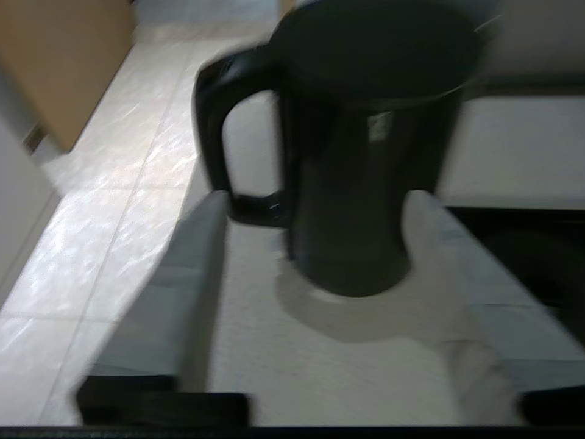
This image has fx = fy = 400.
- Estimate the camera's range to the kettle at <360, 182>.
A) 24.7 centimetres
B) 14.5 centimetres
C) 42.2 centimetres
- A) 24.7 centimetres
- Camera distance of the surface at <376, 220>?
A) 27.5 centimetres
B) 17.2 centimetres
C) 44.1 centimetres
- A) 27.5 centimetres
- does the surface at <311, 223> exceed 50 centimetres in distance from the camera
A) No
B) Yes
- A) No
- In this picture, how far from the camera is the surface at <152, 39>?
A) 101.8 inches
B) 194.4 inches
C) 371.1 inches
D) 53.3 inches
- A) 101.8 inches
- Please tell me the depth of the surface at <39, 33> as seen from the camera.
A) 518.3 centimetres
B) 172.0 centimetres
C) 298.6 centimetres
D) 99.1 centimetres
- B) 172.0 centimetres
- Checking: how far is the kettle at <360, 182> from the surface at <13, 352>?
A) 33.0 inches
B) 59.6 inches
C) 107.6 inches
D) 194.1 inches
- B) 59.6 inches
